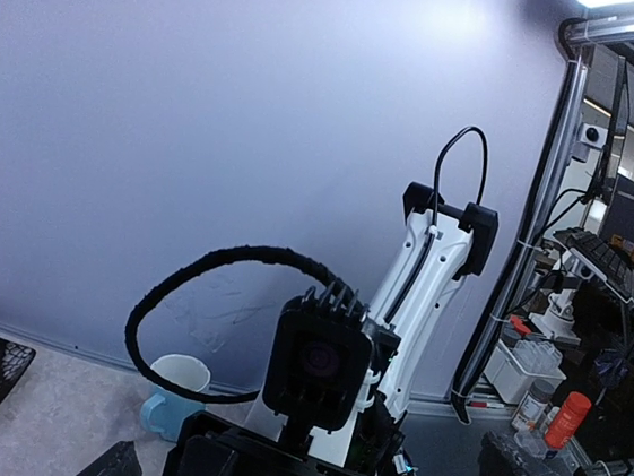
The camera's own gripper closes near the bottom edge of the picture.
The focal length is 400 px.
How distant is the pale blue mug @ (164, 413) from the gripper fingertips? 44.7 cm.
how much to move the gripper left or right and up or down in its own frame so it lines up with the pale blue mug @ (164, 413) Left: 18.4 cm, down: 29.3 cm.
